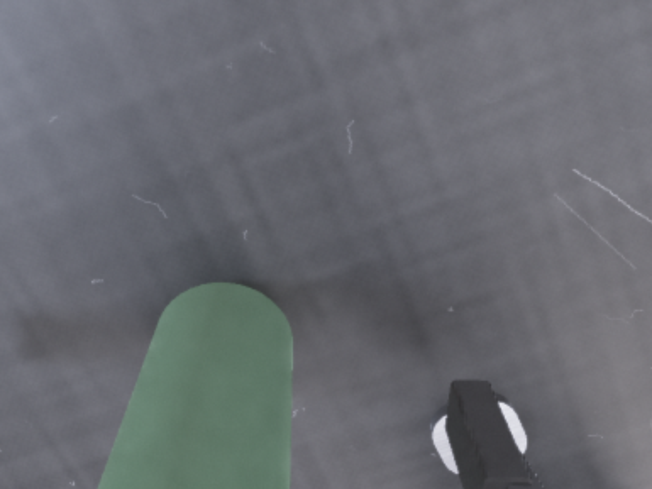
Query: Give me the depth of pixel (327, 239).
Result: 0.141 m
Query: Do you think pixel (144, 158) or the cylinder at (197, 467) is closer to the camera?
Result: The cylinder at (197, 467)
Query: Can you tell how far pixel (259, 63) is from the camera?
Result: 0.125 m
